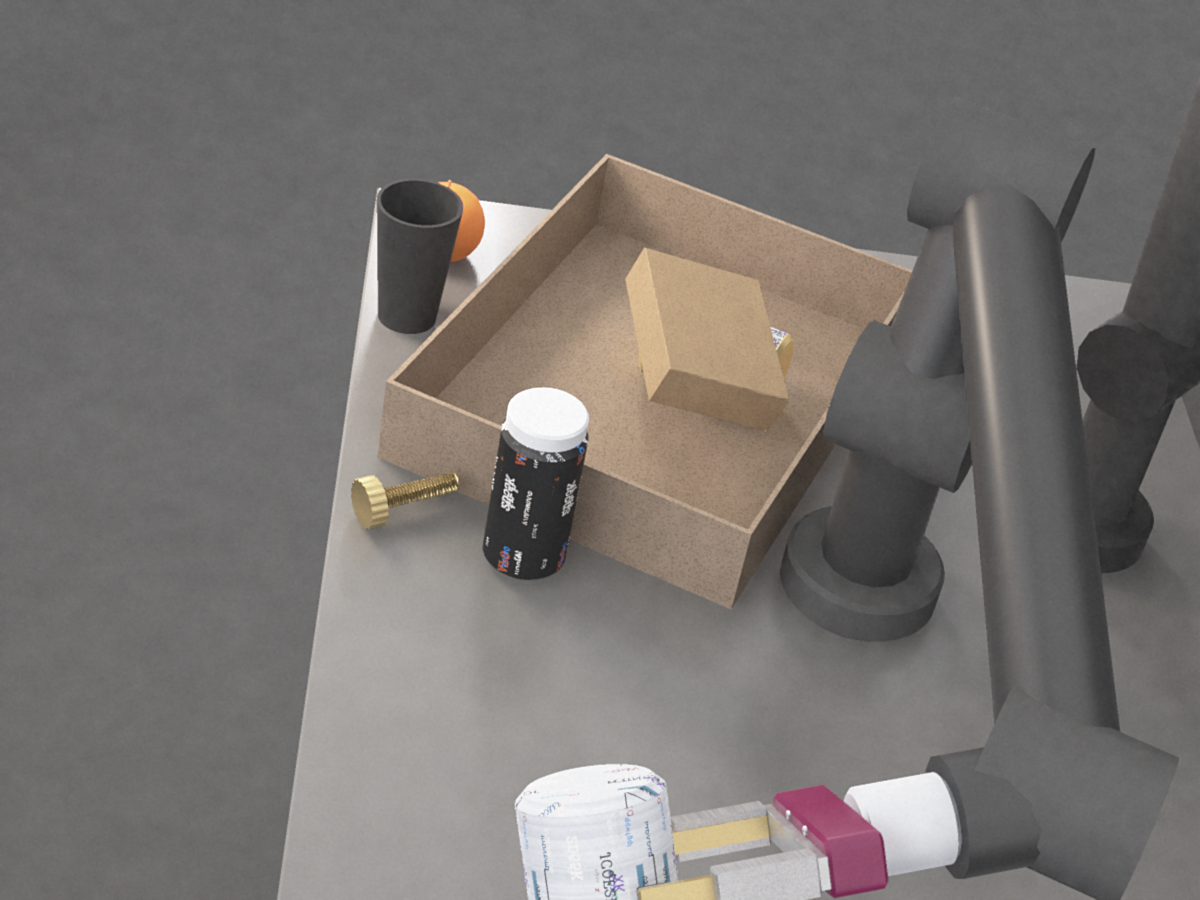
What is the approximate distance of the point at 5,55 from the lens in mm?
3290

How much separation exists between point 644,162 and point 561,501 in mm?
1876

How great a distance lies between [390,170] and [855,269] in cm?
147.9

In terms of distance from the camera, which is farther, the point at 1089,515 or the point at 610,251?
the point at 610,251

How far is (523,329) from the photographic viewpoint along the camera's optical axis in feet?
5.93

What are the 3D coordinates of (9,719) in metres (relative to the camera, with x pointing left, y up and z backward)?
(0.629, -0.287, -2.280)

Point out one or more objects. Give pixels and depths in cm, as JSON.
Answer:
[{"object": "cup", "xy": [414, 251], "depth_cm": 171.9}, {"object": "bolt", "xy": [382, 499], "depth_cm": 157.0}]

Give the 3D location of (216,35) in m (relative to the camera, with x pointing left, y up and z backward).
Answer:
(0.614, 0.664, -3.433)

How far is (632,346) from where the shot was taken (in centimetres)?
181.1

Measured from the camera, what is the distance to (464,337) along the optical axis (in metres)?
1.73

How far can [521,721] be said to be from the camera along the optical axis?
146.6 centimetres

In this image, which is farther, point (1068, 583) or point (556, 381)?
point (556, 381)

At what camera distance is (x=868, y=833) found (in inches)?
44.87

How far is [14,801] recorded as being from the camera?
2198mm

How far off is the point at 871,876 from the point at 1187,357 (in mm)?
592

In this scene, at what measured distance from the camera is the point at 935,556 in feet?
5.29

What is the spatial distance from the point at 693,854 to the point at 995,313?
1.320 ft

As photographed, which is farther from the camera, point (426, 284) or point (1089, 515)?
point (426, 284)
